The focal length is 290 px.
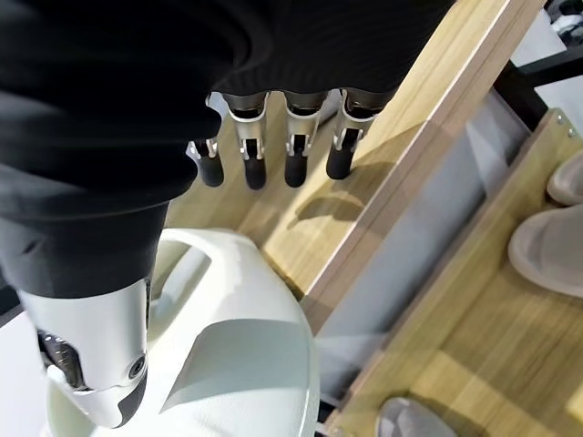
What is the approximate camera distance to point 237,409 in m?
0.09

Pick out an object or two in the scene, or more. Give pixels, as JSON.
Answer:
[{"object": "wooden shelf", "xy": [410, 117]}, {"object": "white slipper", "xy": [238, 356]}]

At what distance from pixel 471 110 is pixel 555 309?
374 mm

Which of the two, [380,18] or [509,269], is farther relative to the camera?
[509,269]

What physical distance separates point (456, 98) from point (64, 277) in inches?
6.08

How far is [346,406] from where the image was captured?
409 mm

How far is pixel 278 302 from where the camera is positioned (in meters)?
0.12

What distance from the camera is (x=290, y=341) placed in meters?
0.11

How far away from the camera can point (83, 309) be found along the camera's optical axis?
0.213 ft

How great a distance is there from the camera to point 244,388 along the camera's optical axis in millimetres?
94

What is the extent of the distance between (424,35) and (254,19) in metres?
0.04

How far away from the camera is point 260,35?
54 mm

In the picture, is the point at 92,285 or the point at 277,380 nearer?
the point at 92,285

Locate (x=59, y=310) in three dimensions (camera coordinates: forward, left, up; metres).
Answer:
(0.063, 0.048, -0.017)

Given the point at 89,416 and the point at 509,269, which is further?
the point at 509,269

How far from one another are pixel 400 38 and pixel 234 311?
10.0 cm

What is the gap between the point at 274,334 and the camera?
107 mm

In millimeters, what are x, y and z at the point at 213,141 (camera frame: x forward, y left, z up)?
(136, 30, 43)
